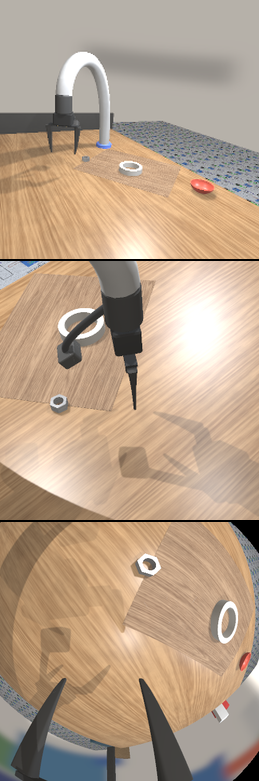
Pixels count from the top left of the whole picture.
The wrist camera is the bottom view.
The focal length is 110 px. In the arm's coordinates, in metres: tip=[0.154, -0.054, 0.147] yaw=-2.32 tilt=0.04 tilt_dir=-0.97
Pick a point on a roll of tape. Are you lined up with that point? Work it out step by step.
Roll of tape: pixel (217, 620)
Spot straight below the gripper: (105, 648)
Gap right in the picture ≈ 0.232 m
Gap up in the picture ≈ 0.077 m
Picture right, in the arm's axes = (cos(yaw), sin(yaw)) = (cos(-2.32), sin(-2.32)) = (-0.681, -0.732)
Picture up, in the arm's axes = (-sin(yaw), cos(yaw)) = (0.732, -0.681)
Move = gap right × picture right + gap up × picture up = 0.232 × (-0.681, -0.732) + 0.077 × (0.732, -0.681) = (-0.102, -0.222) m
New position = tip + move = (0.154, -0.054) + (-0.102, -0.222) = (0.052, -0.276) m
Distance to move = √((-0.102)² + (-0.222)²) = 0.244 m
Lined up (within 0.02 m)? 0.244 ≥ 0.02, so no
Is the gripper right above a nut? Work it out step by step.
Nut: pixel (151, 561)
Spot straight below the gripper: (105, 648)
Gap right in the picture ≈ 0.074 m
Gap up in the picture ≈ 0.154 m
Picture right, in the arm's axes = (cos(yaw), sin(yaw)) = (cos(-2.32), sin(-2.32)) = (-0.681, -0.732)
Picture up, in the arm's axes = (-sin(yaw), cos(yaw)) = (0.732, -0.681)
Move = gap right × picture right + gap up × picture up = 0.074 × (-0.681, -0.732) + 0.154 × (0.732, -0.681) = (0.062, -0.159) m
New position = tip + move = (0.154, -0.054) + (0.062, -0.159) = (0.216, -0.213) m
Distance to move = √(0.062² + (-0.159)²) = 0.171 m
Lined up (within 0.02 m)? 0.171 ≥ 0.02, so no
